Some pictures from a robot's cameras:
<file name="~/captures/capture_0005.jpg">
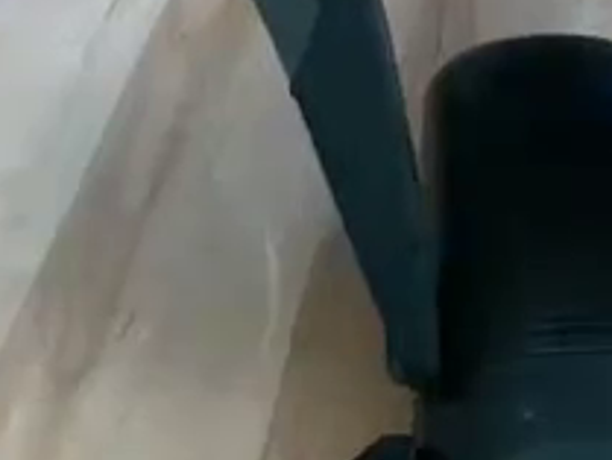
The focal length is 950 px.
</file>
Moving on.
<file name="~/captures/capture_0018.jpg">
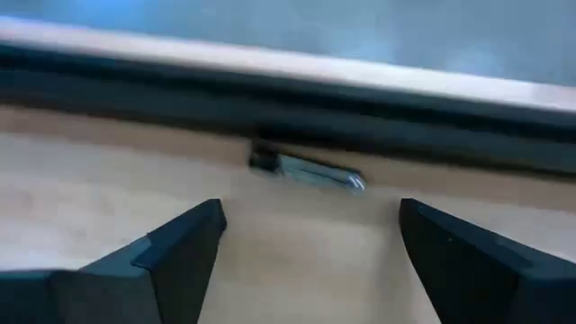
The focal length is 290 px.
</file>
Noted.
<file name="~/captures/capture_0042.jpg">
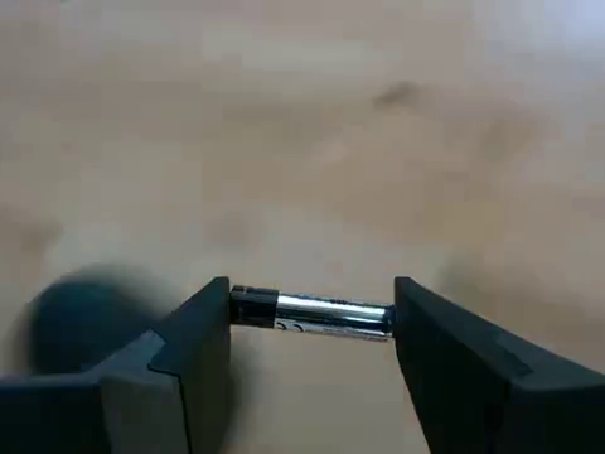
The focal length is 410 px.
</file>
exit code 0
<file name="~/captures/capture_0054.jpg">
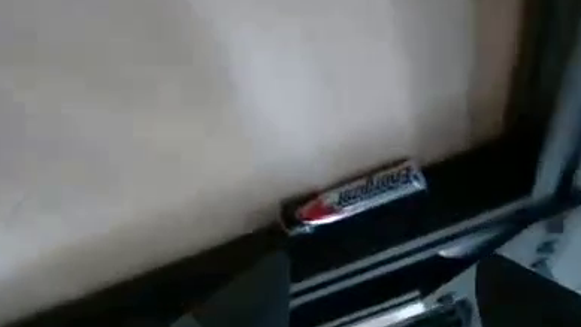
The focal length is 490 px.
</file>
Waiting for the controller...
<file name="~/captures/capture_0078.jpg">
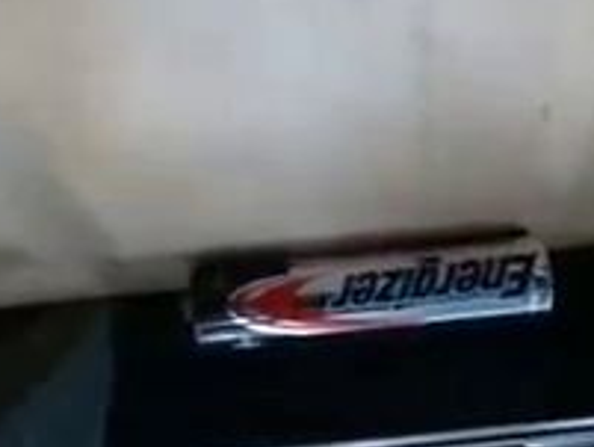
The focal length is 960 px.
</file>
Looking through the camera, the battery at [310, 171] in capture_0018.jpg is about 10.9 cm away.
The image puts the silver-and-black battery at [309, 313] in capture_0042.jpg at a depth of 10.9 cm.
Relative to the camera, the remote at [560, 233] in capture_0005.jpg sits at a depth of 11.1 cm.
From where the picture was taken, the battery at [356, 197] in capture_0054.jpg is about 14.2 cm away.
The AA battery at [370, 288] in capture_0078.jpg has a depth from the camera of 11.3 cm.
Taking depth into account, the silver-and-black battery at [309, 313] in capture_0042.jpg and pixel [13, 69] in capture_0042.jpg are 26.8 cm apart.
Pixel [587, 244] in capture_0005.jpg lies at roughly 10.9 cm from the camera.
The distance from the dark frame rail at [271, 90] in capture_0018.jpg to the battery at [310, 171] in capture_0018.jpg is 3.3 cm.
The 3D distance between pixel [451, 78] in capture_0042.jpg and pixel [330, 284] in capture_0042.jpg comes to 11.6 cm.
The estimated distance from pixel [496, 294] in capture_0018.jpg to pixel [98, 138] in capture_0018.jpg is 14.2 cm.
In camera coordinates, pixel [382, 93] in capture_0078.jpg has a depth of 8.1 cm.
